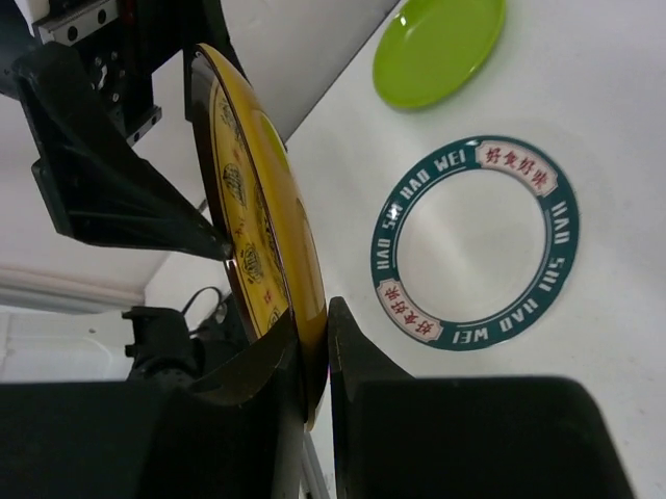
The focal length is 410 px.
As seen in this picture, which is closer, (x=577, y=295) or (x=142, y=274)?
(x=577, y=295)

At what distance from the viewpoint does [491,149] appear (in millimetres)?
336

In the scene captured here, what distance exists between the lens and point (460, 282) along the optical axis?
33.3 cm

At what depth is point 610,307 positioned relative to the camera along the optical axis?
261mm

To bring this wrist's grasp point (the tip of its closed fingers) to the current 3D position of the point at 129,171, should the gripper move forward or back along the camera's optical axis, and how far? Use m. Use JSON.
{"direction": "forward", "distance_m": 0.034}

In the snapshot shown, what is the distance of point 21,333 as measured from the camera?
13.97 inches

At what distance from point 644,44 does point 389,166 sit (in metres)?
0.223

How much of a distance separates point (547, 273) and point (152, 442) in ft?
0.985

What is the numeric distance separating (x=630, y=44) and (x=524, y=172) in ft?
0.373

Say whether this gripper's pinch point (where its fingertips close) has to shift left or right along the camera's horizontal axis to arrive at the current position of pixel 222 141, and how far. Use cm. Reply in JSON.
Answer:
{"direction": "left", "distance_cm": 4.5}

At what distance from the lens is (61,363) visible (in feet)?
1.207

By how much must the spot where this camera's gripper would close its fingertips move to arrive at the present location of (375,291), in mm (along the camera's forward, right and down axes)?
(226, 42, 16)

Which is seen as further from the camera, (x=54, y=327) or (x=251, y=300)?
(x=54, y=327)

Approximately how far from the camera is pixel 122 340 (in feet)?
1.318

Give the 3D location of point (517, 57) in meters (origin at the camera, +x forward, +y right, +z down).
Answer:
(0.356, 0.160, -0.170)

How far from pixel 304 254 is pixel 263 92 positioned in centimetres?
55.0

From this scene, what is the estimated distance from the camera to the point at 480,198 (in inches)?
13.39

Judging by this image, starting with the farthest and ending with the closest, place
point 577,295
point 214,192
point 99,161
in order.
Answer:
point 577,295 → point 214,192 → point 99,161

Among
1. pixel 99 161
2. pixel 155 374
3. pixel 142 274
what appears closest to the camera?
pixel 99 161

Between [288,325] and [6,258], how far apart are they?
28.26 inches

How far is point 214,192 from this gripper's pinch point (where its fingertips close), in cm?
10.3

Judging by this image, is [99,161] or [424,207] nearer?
[99,161]

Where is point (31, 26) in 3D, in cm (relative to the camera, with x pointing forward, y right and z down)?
(16.7, -12.5, -9.3)

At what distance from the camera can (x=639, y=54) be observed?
11.36 inches

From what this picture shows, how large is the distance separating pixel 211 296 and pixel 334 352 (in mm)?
546

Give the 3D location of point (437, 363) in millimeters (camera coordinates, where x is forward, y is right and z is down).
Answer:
(334, 84, 90)

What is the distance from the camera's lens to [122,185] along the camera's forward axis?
0.188 meters
